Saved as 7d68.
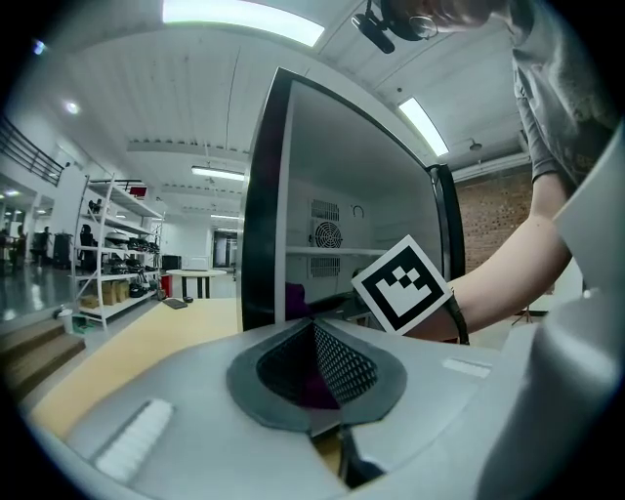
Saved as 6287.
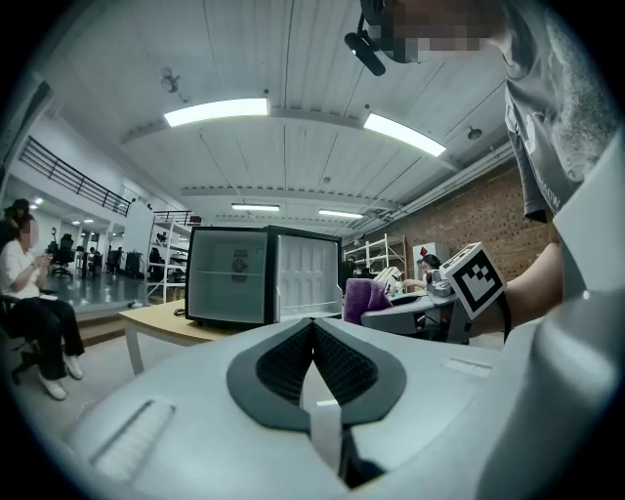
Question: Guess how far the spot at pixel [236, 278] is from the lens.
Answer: 786 mm.

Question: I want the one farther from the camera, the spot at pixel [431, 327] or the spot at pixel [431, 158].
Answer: The spot at pixel [431, 158].

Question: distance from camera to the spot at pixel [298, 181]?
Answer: 2856 mm.

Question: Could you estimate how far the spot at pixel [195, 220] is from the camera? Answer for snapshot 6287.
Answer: 4074 mm.

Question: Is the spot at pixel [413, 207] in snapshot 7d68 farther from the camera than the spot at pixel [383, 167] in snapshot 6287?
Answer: No.

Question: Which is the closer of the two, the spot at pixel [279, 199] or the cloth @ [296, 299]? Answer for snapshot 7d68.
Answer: The spot at pixel [279, 199].

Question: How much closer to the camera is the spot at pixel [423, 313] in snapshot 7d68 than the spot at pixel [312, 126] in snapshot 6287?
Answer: 1500 mm.

